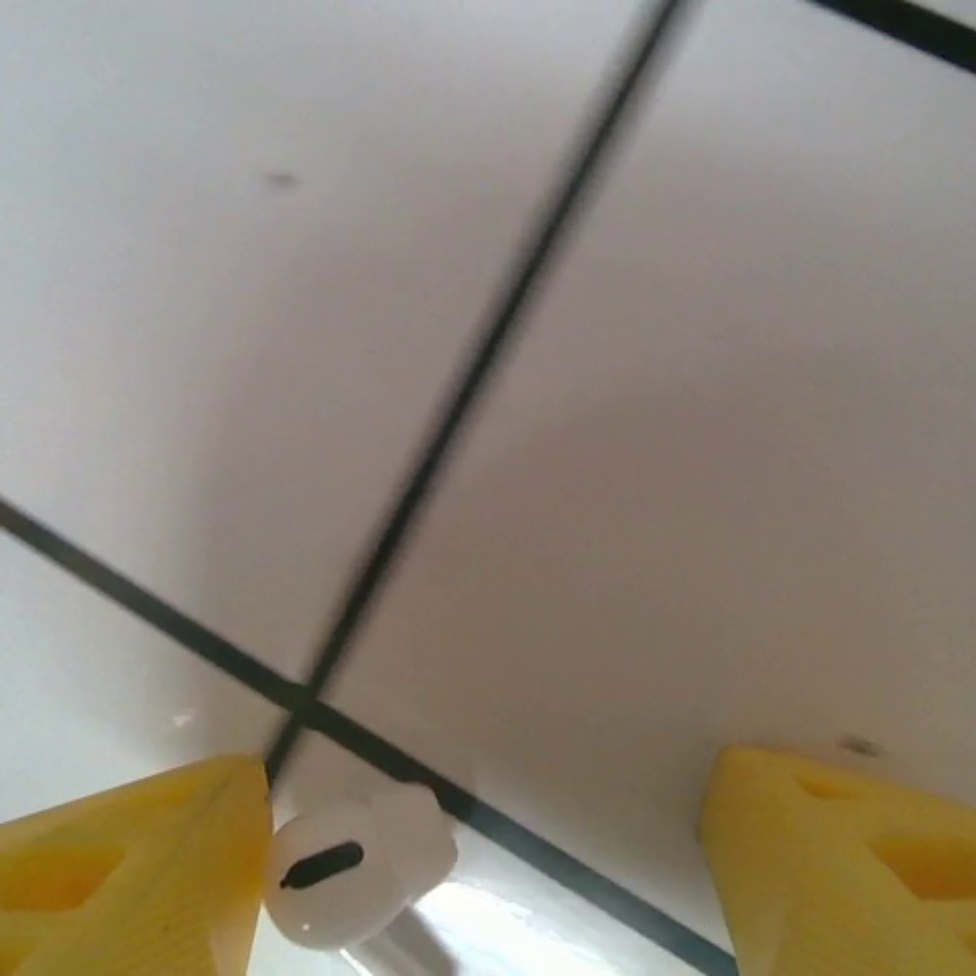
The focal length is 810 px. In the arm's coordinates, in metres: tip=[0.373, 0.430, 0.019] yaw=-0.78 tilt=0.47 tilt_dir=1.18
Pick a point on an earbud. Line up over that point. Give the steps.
Earbud: at (350, 863)
Going straight down, the gripper lands at: (499, 779)
Gap right in the image ≈ -0.016 m
Gap up in the image ≈ -0.007 m
Image right, in the arm's axes = (cos(yaw), sin(yaw)) = (cos(-0.78), sin(-0.78)) = (0.711, -0.703)
Image up, in the arm's axes = (-sin(yaw), cos(yaw)) = (0.703, 0.711)
Move = gap right × image right + gap up × image up = -0.016 × (0.711, -0.703) + (-0.007) × (0.703, 0.711) = (-0.016, 0.006) m
New position = tip + move = (0.373, 0.430) + (-0.016, 0.006) = (0.357, 0.436) m
Length of the move = √((-0.016)² + 0.006²) = 0.017 m
Already lined up (within 0.02 m)? 0.017 < 0.02, so yes
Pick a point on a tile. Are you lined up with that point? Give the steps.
Tile: at (785, 486)
Going straight down, the gripper lands at: (499, 779)
Gap right in the image ≈ 0.033 m
Gap up in the image ≈ 0.035 m
Image right, in the arm's axes = (cos(yaw), sin(yaw)) = (cos(-0.78), sin(-0.78)) = (0.711, -0.703)
Image up, in the arm's axes = (-sin(yaw), cos(yaw)) = (0.703, 0.711)
Move = gap right × image right + gap up × image up = 0.033 × (0.711, -0.703) + 0.035 × (0.703, 0.711) = (0.048, 0.002) m
New position = tip + move = (0.373, 0.430) + (0.048, 0.002) = (0.421, 0.432) m
Length of the move = √(0.048² + 0.002²) = 0.048 m
Lined up (within 0.02 m)? 0.048 ≥ 0.02, so no
